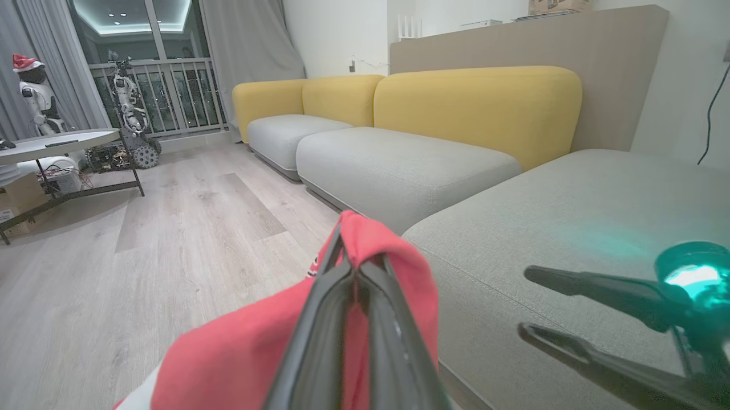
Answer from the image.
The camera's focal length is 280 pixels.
Comparing the spot at <91, 274> and the spot at <377, 51>, the smaller distance from the camera belongs to the spot at <91, 274>.
Comparing the spot at <168, 135> and the spot at <670, 77>, the smaller distance from the camera belongs to the spot at <670, 77>.
Comparing the spot at <570, 204> and the spot at <451, 169>, the smaller distance from the camera belongs to the spot at <570, 204>.
In this image, the depth of the spot at <615, 79> is roughly 113.6 cm.
